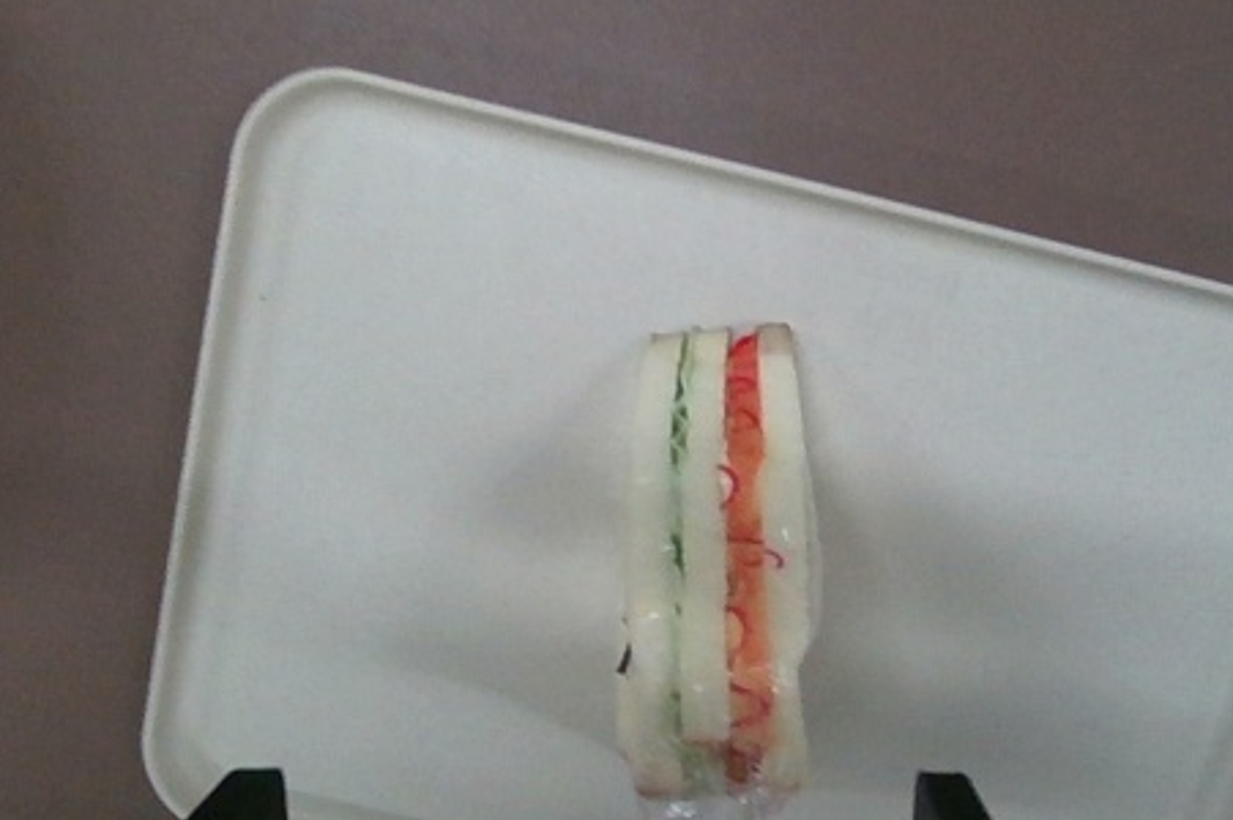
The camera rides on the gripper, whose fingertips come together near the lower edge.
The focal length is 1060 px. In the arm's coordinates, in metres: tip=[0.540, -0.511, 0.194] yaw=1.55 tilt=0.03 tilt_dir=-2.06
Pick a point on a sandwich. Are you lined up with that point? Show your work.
Sandwich: at (720, 567)
Spot straight below the gripper: (656, 563)
Error right in the image ≈ 0.018 m
Error up in the image ≈ 0.000 m
Image right, in the arm's axes = (cos(yaw), sin(yaw)) = (cos(1.55), sin(1.55)) = (0.021, 1.000)
Image up, in the arm's axes = (-sin(yaw), cos(yaw)) = (-1.000, 0.021)
Move = error right × image right + error up × image up = 0.018 × (0.021, 1.000) + 0.000 × (-1.000, 0.021) = (0.000, 0.018) m
New position = tip + move = (0.540, -0.511) + (0.000, 0.018) = (0.540, -0.493) m
Distance to move = √(0.000² + 0.018²) = 0.018 m
Lined up (within 0.02 m)? 0.018 < 0.02, so yes
